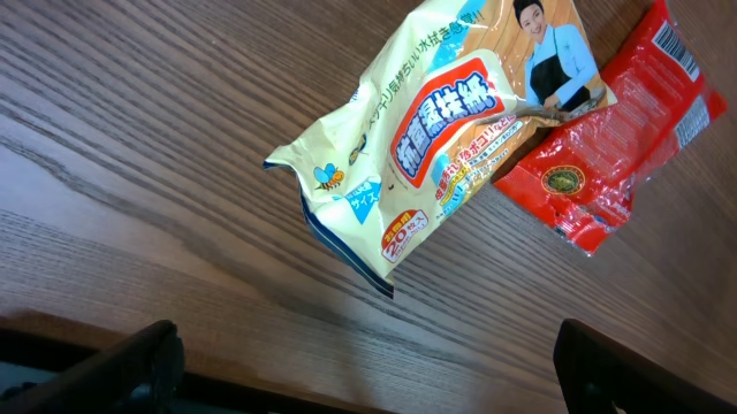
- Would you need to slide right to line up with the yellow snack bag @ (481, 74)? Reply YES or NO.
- YES
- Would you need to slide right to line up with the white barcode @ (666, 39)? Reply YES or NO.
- YES
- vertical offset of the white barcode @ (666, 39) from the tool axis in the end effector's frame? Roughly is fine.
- up by 6 centimetres
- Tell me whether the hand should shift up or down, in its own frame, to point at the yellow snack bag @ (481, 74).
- up
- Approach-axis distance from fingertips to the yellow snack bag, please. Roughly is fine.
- about 15 centimetres
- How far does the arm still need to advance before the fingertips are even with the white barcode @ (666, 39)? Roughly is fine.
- about 20 centimetres
